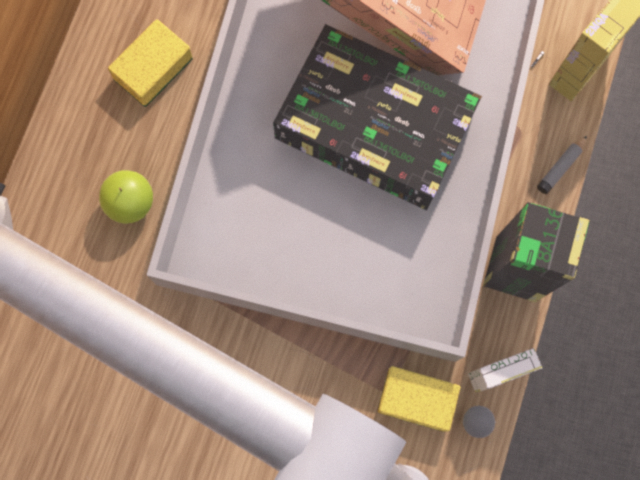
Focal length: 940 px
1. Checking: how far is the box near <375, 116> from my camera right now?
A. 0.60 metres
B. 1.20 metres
B.
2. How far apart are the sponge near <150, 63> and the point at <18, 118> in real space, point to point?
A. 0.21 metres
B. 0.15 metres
A.
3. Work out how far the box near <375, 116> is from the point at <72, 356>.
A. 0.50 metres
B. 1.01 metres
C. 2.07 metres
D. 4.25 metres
A.
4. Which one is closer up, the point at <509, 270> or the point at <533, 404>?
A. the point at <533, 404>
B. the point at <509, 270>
B.
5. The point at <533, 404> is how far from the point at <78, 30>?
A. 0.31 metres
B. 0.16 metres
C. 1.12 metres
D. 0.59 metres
C.
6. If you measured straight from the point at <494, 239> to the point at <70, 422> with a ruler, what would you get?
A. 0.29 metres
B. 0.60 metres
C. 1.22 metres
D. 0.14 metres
B.
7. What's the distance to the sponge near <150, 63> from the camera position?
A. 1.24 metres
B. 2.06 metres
A.
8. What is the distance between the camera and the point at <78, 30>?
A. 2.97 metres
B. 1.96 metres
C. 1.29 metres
C.
